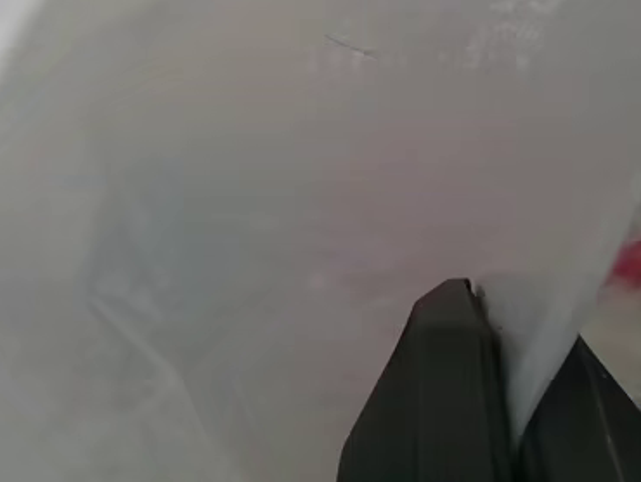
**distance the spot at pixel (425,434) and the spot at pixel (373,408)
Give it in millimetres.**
5 mm

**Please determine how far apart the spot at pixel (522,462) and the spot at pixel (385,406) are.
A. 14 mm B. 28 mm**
A.

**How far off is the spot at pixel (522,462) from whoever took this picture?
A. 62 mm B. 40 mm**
A.

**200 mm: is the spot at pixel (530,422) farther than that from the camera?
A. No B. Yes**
A.

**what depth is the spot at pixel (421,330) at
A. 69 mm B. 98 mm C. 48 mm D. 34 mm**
A.

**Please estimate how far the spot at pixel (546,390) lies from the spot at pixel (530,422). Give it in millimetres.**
3 mm

